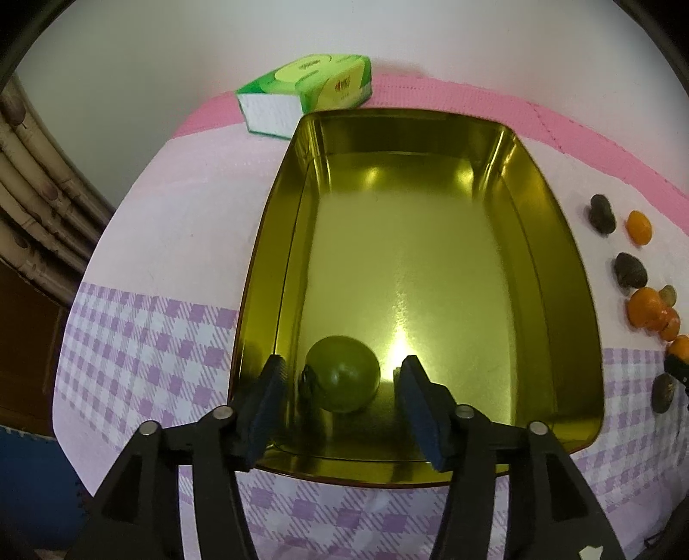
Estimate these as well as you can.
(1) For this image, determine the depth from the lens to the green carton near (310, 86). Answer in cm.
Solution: 18.7 centimetres
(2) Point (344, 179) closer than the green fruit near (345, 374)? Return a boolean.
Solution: false
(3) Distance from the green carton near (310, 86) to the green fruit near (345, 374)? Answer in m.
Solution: 0.236 metres
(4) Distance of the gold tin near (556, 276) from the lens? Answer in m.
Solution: 0.127 metres
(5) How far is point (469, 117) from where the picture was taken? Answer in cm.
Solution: 16.2 centimetres
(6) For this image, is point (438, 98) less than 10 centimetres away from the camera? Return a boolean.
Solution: false
